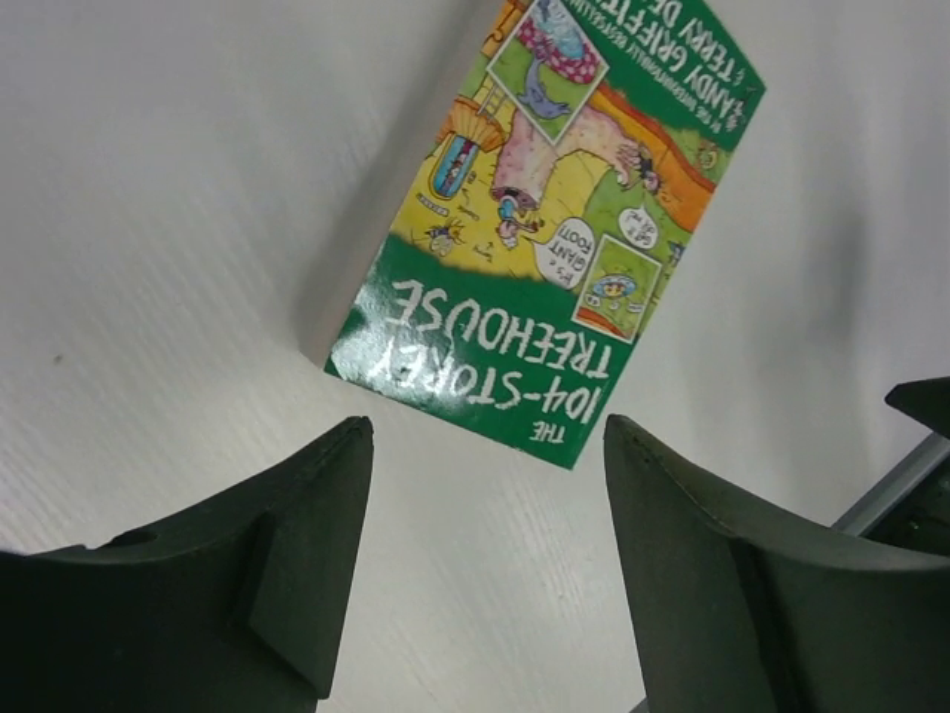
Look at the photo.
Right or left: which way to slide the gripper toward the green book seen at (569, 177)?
right
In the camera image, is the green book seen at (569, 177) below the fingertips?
no
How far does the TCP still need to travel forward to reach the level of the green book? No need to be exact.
11 centimeters
